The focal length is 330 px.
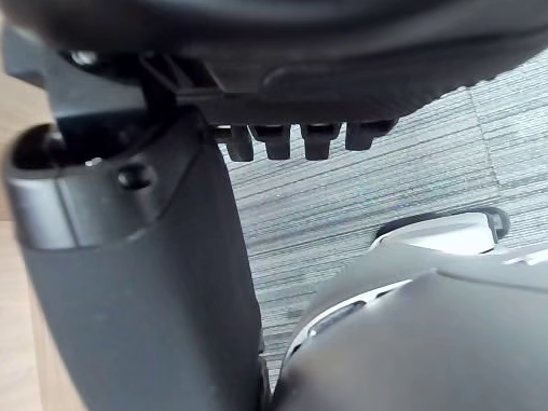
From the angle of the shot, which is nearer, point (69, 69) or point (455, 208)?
point (69, 69)

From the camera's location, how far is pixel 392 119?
0.249ft

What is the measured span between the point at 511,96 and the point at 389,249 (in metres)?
0.52

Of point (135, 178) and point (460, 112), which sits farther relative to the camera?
point (460, 112)

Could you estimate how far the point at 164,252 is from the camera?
5.4 cm

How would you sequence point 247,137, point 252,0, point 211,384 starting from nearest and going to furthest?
point 252,0, point 211,384, point 247,137

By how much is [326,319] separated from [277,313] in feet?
1.71

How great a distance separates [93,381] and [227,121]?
0.186 ft

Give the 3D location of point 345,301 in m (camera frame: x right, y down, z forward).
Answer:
(0.023, 0.030, 0.103)

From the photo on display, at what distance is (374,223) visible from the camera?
1.838ft

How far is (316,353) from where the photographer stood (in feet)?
0.25

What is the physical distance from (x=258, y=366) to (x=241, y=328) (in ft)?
0.05

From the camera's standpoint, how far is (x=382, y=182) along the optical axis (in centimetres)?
56.0

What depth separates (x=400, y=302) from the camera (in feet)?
0.25

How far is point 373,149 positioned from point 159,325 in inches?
22.09

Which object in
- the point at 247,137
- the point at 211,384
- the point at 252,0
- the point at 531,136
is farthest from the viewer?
the point at 531,136

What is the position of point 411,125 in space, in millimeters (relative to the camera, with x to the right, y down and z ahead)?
(235, -136, 548)

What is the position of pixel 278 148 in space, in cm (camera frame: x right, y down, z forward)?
(0.2, -2.1, 11.6)

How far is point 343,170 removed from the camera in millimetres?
585

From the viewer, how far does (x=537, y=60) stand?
491mm

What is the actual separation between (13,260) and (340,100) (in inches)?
33.02

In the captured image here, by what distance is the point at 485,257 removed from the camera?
0.09 m

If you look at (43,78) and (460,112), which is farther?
(460,112)
